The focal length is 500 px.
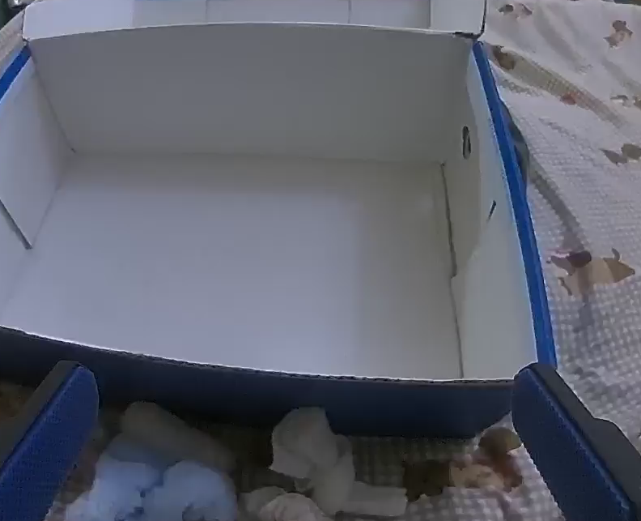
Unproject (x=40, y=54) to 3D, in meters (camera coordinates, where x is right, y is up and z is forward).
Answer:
(-0.217, 0.155, 0.316)

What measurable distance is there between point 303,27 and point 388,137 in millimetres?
113

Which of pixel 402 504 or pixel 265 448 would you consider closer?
pixel 402 504

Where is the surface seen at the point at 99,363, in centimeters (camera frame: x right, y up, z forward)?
(-9.5, -4.5, 19.7)

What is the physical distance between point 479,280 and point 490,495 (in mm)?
124

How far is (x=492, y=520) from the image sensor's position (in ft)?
0.71

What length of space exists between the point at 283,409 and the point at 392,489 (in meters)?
0.07

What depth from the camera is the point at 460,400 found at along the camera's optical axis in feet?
0.65

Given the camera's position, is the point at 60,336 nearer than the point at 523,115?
Yes

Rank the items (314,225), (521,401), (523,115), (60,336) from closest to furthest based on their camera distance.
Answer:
(521,401) < (60,336) < (314,225) < (523,115)

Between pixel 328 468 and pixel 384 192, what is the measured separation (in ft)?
0.72

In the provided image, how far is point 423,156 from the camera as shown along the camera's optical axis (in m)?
0.39

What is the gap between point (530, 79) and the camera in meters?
0.62

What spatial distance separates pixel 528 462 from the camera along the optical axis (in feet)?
0.78

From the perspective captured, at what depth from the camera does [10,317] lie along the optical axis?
12.38 inches

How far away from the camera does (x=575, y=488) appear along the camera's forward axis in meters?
0.08

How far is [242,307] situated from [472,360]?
0.15m

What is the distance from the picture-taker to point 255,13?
504mm

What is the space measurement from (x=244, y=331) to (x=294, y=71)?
0.18 meters

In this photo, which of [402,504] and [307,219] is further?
[307,219]

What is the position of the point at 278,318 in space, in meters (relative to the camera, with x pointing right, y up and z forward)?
(-0.027, -0.037, 0.320)

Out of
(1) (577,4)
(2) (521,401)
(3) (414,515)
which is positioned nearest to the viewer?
(2) (521,401)

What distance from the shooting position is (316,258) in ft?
1.14
